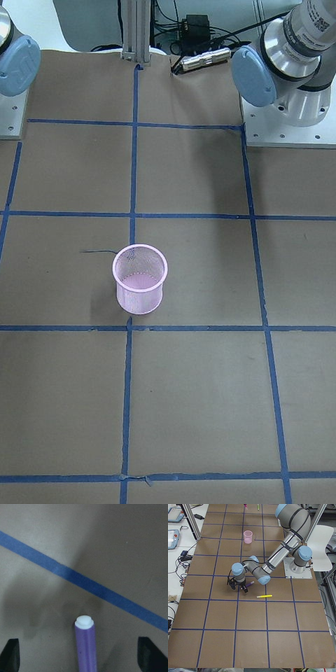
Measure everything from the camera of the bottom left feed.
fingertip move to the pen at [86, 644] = Right by 0.007m; down by 0.000m; back by 0.004m.
